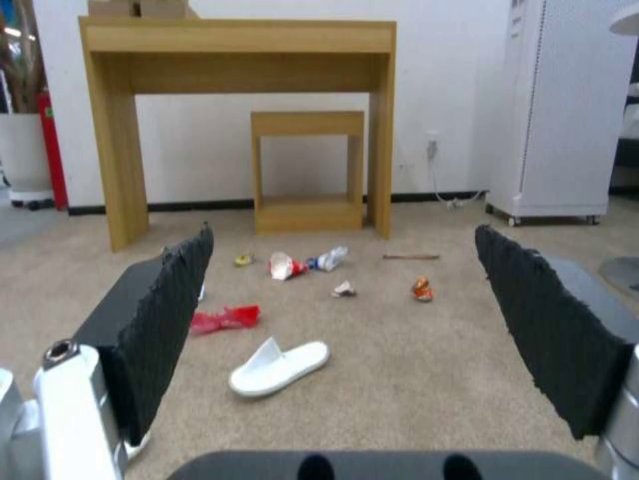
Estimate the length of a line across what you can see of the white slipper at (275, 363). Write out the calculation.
True size ≈ 24.8 cm
Edge pixels: (231, 388), (315, 341)
Apparent size = √((315 - 231)² + (388 - 341)²) = 96 px
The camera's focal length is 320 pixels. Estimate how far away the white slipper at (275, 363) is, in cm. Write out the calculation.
Depth = focal length · true size / apparent size = 320 · 24.8 / 96 = 82.7 cm
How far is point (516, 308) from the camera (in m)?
0.103
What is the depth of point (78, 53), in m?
1.858
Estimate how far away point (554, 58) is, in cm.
160.3
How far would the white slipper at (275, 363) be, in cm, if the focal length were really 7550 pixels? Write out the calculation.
Depth = focal length · true size / apparent size = 7550 · 24.8 / 96 = 1950.4 cm
